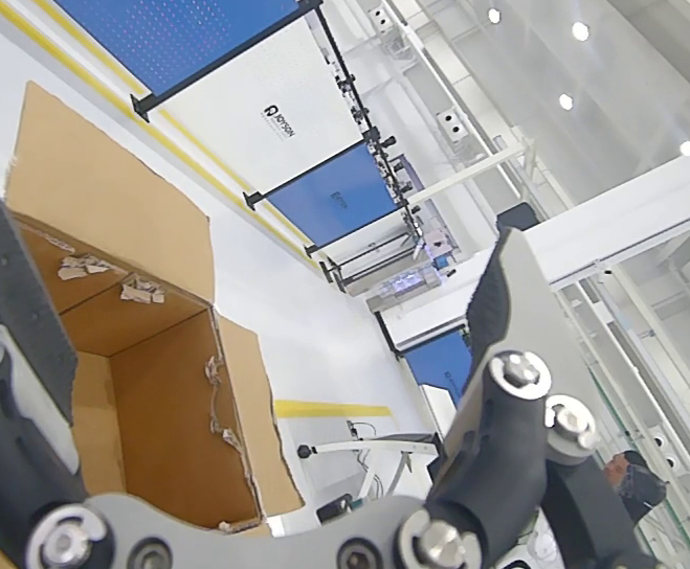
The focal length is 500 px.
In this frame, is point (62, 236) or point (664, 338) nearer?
point (62, 236)

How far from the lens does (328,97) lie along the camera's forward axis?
3136mm

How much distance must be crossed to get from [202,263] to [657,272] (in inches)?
379.84

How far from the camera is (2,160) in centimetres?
138.6

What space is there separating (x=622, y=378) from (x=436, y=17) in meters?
6.957

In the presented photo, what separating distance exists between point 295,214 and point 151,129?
186.7cm

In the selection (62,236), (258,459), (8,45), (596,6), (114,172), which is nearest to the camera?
(62,236)

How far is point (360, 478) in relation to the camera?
3399mm

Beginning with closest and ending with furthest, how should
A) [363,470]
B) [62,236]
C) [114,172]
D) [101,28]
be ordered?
[62,236]
[114,172]
[101,28]
[363,470]

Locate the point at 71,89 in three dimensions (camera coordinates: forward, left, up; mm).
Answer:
(1956, 1198, 856)

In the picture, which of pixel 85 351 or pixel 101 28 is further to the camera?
pixel 101 28

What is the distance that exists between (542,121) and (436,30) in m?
2.535

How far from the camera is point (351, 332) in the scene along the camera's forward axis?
5.599m

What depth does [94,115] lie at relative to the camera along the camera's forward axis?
208.2 cm

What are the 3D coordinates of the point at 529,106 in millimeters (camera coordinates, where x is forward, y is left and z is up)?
(8904, -3185, 3093)

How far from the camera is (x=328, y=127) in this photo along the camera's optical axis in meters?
3.421

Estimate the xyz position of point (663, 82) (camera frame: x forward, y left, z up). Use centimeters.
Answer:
(760.6, -464.4, 295.3)

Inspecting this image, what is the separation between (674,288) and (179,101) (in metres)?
8.643

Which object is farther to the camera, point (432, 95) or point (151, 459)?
point (432, 95)

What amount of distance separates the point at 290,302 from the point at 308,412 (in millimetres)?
928

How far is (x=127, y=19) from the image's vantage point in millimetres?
2052

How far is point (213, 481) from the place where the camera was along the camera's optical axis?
52.8 cm

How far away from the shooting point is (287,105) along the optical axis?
10.044 feet
